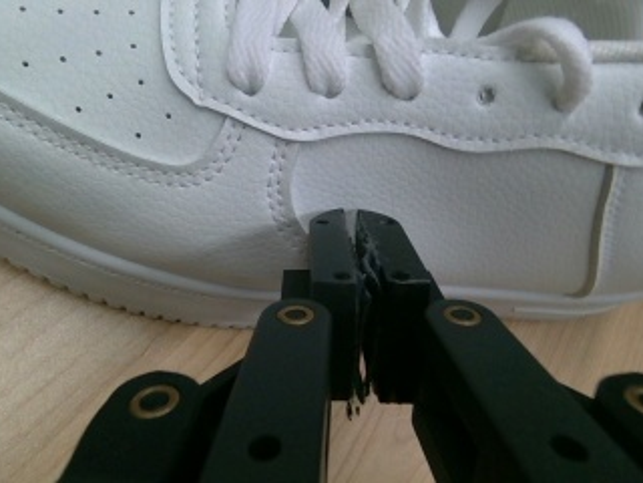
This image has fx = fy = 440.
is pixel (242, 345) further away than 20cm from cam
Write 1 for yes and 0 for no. 0
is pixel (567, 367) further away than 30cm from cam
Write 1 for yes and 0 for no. 0
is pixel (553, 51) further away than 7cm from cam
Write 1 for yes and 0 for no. 1
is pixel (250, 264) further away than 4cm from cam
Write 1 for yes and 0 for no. 1
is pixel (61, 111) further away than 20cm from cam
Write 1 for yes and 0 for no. 0
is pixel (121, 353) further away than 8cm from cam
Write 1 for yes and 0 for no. 1
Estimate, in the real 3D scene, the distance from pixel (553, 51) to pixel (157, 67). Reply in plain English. distance from pixel (553, 51) to pixel (157, 67) is roughly 8.4cm
